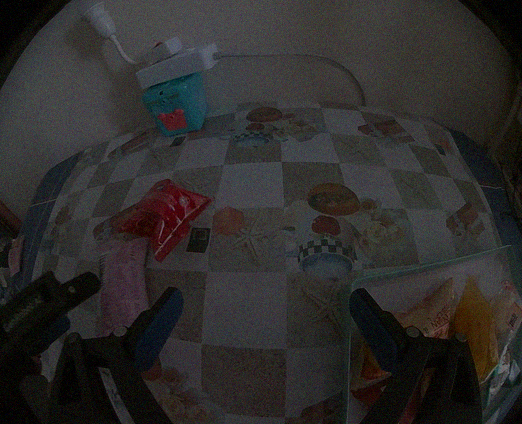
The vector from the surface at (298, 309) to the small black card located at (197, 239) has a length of 107 millimetres.
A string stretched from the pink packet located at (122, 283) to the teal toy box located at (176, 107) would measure 225 millimetres.
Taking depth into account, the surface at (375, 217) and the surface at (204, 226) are 165 millimetres apart.
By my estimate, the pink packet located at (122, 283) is 132 millimetres from the camera.
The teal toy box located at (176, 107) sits 214 millimetres from the camera.
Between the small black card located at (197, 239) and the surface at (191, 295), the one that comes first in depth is the surface at (191, 295).
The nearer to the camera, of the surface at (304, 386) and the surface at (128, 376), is the surface at (128, 376).
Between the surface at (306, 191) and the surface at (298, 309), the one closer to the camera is the surface at (298, 309).
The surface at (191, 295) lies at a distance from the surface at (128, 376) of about 115 millimetres.
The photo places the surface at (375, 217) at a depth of 175 millimetres.
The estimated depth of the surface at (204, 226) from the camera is 183 millimetres.
